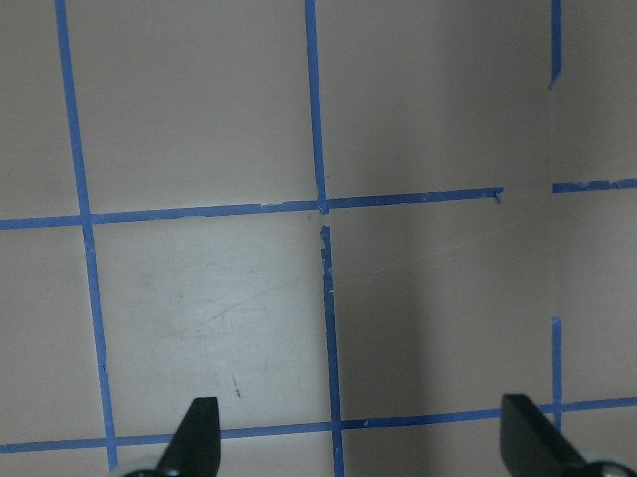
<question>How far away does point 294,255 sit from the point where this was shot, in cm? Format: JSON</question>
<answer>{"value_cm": 47.4}</answer>
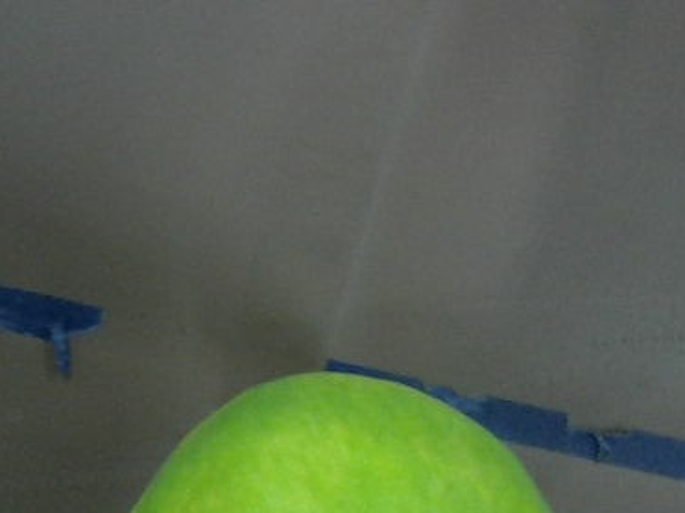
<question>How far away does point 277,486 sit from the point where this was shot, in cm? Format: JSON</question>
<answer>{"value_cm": 12.5}</answer>
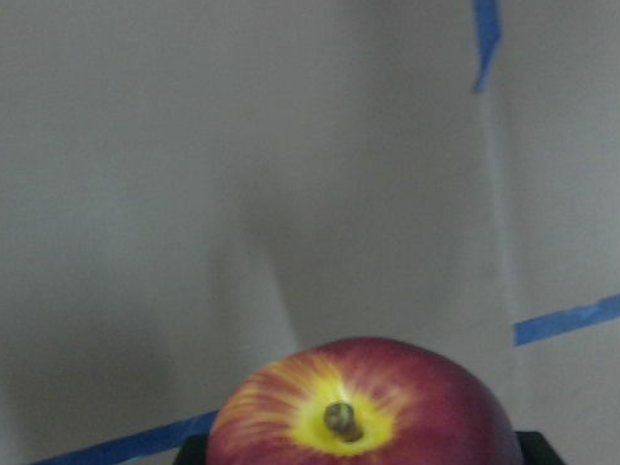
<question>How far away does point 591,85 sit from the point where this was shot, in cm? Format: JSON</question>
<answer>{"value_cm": 23.1}</answer>
